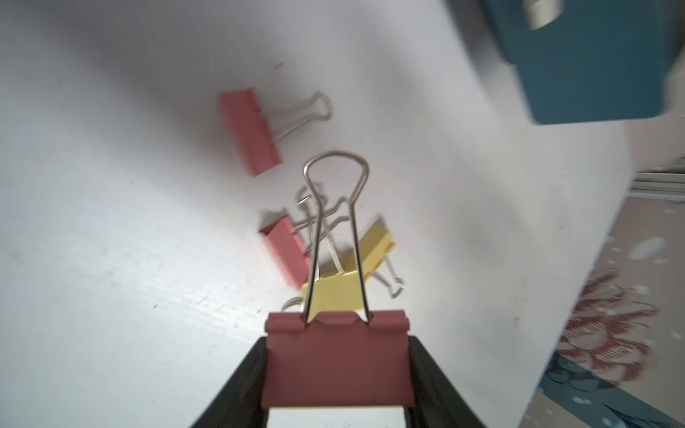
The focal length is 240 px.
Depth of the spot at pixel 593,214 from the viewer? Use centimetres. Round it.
Roughly 46cm.
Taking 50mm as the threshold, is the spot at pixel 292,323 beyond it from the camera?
yes
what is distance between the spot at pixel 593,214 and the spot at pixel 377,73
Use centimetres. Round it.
That's roughly 54cm.
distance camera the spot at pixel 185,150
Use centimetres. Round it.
Depth: 16cm.
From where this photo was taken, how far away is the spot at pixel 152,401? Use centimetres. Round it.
Maybe 17cm.
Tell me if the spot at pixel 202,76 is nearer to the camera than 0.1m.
no
